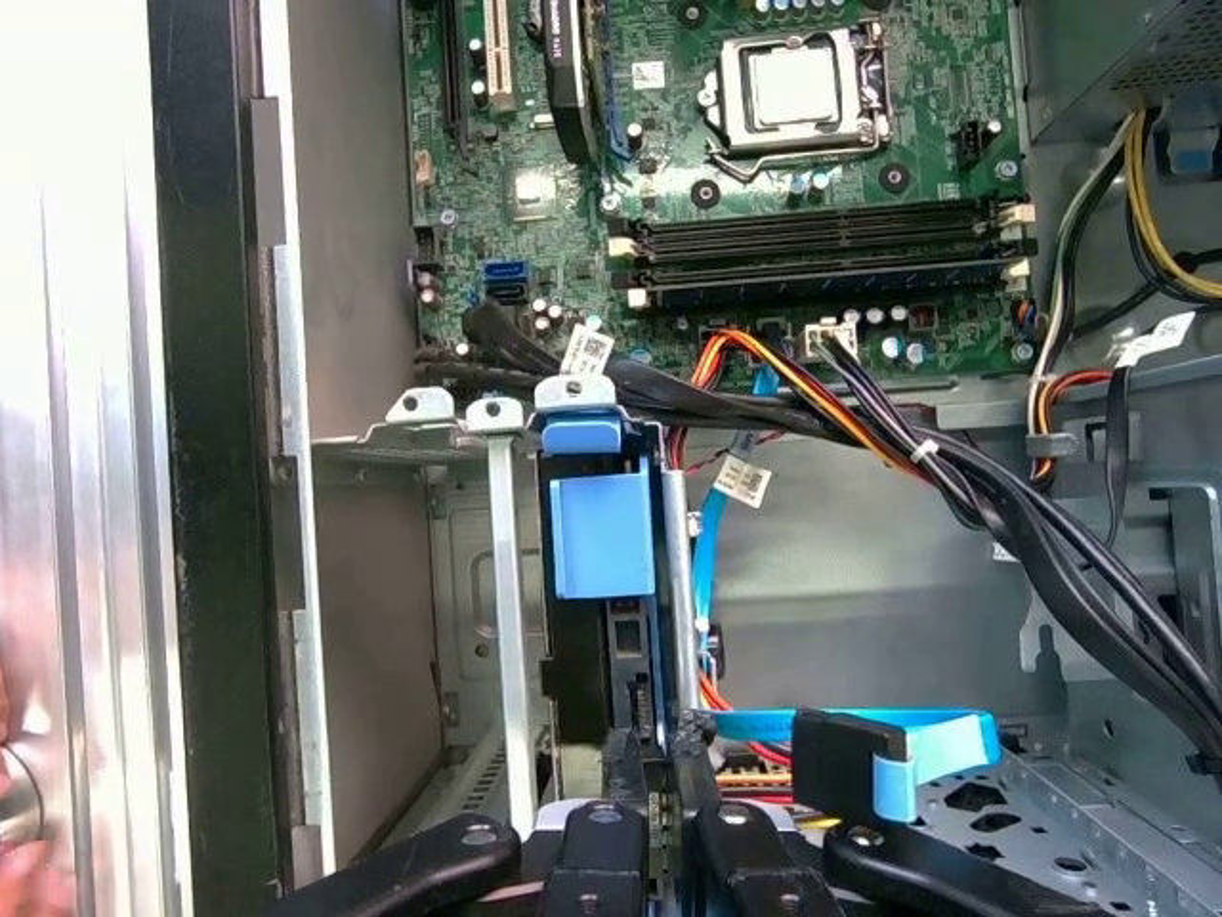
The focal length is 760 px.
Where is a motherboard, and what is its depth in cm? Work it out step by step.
Position in the image: (663, 172)
Edge pixels: (411, 189), (1024, 189)
Size in pixels = 1024 - 411 = 613 px
Physical size ~ 24.7 cm
Distance = focal length * physical size / size in pixels = 760 * 24.7 / 613 = 30.6 cm
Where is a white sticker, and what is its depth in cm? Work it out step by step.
Position in the image: (745, 482)
Edge pixels: (720, 471), (764, 490)
Size in pixels = sqrt((764 - 720)**2 + (490 - 471)**2) = 48 px
Physical size ~ 1.7 cm
Distance = focal length * physical size / size in pixels = 760 * 1.7 / 48 = 26.9 cm
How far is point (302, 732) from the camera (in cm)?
15.5
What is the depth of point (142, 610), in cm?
33.2
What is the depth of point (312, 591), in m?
0.16
